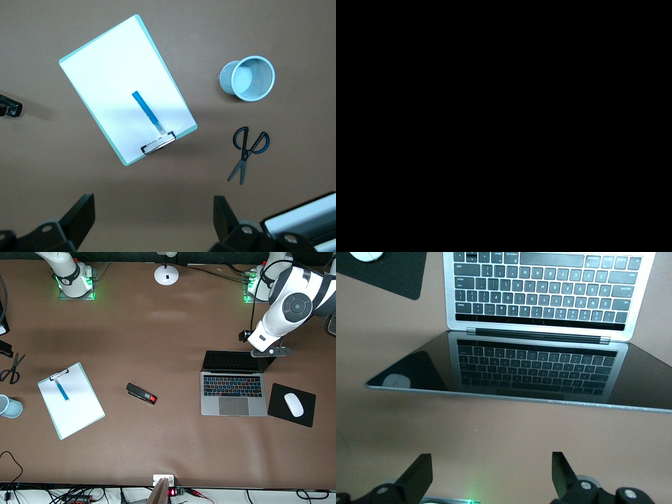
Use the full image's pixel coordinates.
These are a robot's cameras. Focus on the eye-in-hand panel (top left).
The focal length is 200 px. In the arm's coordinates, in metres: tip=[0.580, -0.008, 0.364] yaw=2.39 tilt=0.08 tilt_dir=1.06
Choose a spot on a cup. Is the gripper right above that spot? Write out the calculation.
Cup: pixel (248, 79)
Where the gripper would land: (160, 123)
Error right in the picture ≈ 0.216 m
Error up in the picture ≈ 0.109 m
Picture right, in the arm's axes = (cos(yaw), sin(yaw)) = (cos(2.39), sin(2.39)) = (-0.731, 0.683)
Picture up, in the arm's axes = (-sin(yaw), cos(yaw)) = (-0.683, -0.731)
Move = error right × picture right + error up × picture up = 0.216 × (-0.731, 0.683) + 0.109 × (-0.683, -0.731) = (-0.232, 0.068) m
Target = tip + move = (0.580, -0.008) + (-0.232, 0.068) = (0.348, 0.060) m
Length of the move = √((-0.232)² + 0.068²) = 0.242 m
Lined up (within 0.02 m)? 0.242 ≥ 0.02, so no
